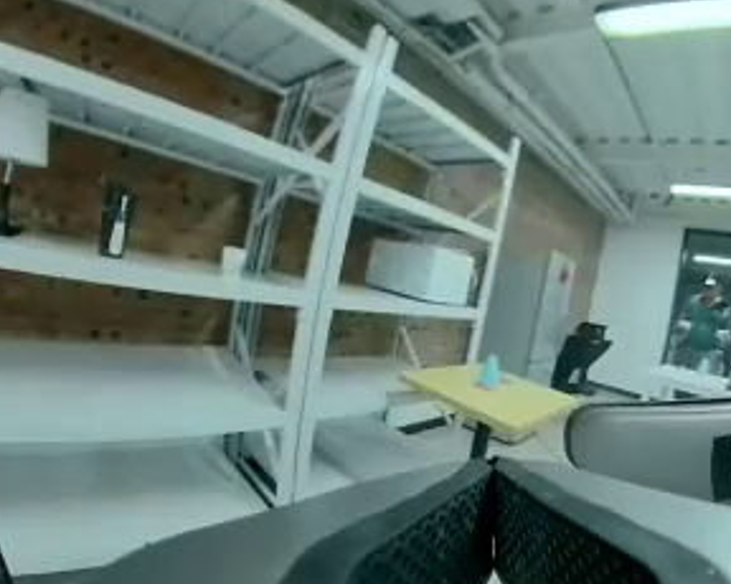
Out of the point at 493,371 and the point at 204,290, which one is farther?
the point at 493,371

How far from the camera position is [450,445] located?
2.58 metres

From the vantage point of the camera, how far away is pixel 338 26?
72.03 inches

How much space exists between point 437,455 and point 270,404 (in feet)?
3.65

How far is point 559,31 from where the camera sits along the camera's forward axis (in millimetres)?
1686

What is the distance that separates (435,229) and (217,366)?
1362 mm

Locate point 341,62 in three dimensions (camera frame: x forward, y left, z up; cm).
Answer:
(131.4, 12.6, 83.8)

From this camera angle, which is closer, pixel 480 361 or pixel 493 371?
pixel 493 371

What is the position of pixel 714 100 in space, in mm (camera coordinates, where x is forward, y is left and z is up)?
(1842, -2468, 1440)

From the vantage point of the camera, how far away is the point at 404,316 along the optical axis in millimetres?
2450

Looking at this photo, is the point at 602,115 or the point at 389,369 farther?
the point at 602,115

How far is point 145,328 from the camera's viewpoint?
5.328ft

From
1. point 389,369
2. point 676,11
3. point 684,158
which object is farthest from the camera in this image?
point 684,158

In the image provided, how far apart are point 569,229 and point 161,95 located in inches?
161.36

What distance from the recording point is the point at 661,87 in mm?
2013

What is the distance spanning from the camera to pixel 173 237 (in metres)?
1.63

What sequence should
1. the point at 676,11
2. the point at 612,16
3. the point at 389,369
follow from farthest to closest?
1. the point at 389,369
2. the point at 612,16
3. the point at 676,11

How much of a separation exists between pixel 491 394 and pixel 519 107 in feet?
6.83

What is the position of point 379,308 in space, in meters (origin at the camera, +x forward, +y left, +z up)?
(1.529, -0.053, -0.065)

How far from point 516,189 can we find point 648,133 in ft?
4.67

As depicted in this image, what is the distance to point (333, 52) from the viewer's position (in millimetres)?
1182

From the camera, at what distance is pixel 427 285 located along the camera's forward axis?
1.70 metres

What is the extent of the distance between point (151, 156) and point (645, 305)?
18.039 feet
